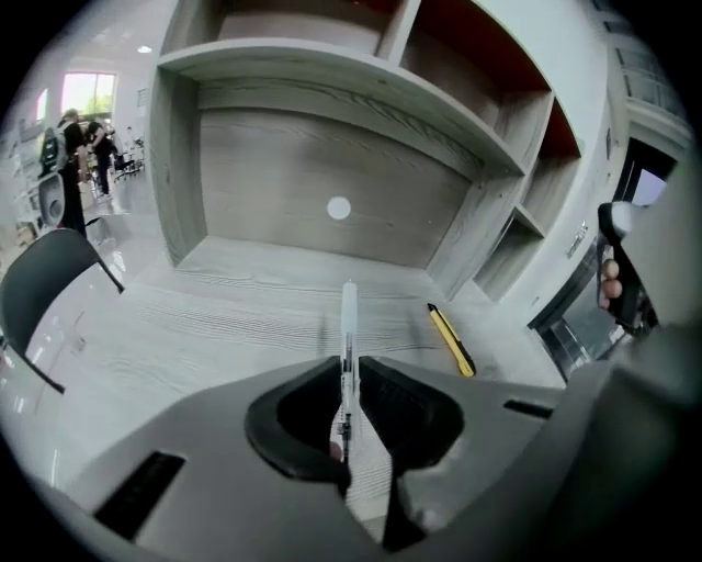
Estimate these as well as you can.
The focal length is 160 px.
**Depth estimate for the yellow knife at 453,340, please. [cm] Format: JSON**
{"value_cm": 26.3}

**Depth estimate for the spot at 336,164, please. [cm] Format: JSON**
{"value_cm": 28.4}

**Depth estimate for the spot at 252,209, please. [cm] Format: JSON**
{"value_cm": 31.2}

